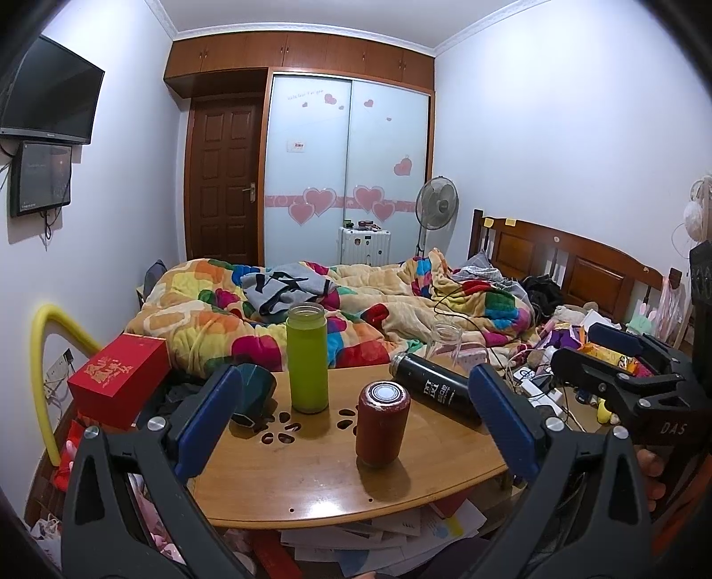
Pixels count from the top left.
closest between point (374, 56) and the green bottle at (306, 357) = The green bottle at (306, 357).
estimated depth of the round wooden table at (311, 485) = 290 mm.
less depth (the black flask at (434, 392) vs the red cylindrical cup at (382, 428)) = The red cylindrical cup.
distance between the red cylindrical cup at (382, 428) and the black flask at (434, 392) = 194 mm.
